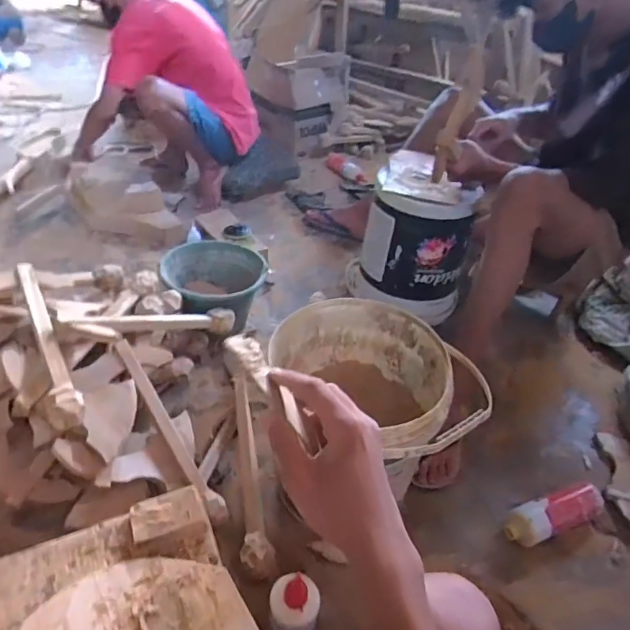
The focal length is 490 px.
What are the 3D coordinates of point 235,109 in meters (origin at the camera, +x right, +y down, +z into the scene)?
(-0.274, -0.703, 1.672)

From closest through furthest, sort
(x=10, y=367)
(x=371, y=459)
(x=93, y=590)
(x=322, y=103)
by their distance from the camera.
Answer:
(x=371, y=459)
(x=93, y=590)
(x=10, y=367)
(x=322, y=103)

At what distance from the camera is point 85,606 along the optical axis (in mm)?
603

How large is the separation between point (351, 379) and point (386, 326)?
142 mm

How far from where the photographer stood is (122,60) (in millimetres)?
1462

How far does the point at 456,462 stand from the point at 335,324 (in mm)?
373

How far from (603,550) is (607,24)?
41.54 inches

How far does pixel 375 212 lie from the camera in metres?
1.254

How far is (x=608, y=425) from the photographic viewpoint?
1.097 meters

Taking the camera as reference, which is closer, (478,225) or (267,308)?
(478,225)

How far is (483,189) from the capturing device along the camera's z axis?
1.175 meters

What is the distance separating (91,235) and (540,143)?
1346mm

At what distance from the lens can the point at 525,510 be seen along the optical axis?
2.881 ft

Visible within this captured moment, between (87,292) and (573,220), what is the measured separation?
3.656ft

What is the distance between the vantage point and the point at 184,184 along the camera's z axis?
2.014m

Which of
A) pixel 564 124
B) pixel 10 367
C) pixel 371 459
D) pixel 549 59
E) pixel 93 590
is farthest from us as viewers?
pixel 549 59

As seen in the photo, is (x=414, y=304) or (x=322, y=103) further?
(x=322, y=103)

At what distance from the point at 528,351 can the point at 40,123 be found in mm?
2268

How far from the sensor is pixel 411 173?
122.7 centimetres

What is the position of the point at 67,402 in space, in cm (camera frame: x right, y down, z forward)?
(-37.8, 13.3, 74.7)

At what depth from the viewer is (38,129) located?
7.191 feet

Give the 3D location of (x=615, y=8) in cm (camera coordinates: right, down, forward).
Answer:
(62.3, -63.6, 101.4)

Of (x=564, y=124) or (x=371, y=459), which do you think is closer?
(x=371, y=459)
